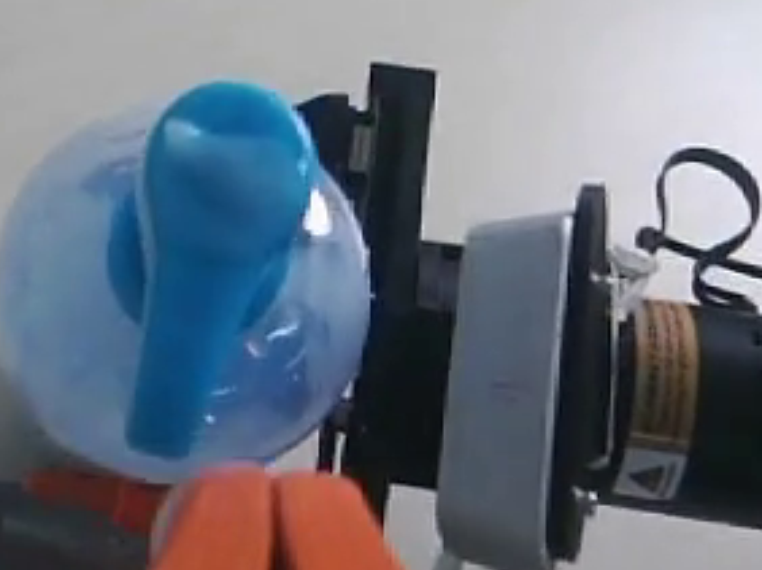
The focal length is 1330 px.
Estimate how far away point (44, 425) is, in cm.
29.2
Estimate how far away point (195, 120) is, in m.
0.207
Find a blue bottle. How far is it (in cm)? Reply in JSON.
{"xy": [182, 290], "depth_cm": 21.2}
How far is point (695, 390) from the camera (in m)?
0.328
